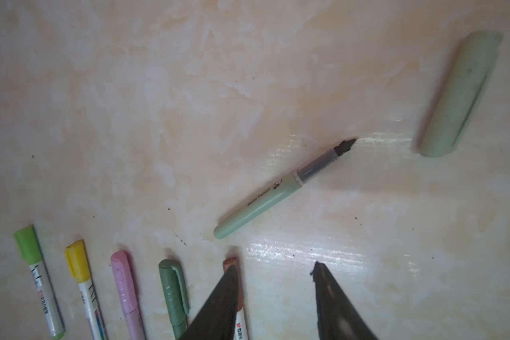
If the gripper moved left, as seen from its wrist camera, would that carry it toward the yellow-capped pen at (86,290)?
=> Yes
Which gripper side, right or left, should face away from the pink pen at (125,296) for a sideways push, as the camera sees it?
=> Right
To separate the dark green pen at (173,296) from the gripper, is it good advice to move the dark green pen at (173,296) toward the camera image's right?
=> No
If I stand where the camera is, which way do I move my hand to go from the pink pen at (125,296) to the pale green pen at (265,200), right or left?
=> Right
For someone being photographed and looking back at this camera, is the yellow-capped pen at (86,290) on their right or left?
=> Right
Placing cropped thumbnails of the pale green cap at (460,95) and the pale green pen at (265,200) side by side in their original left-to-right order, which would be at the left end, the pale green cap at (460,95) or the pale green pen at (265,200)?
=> The pale green pen
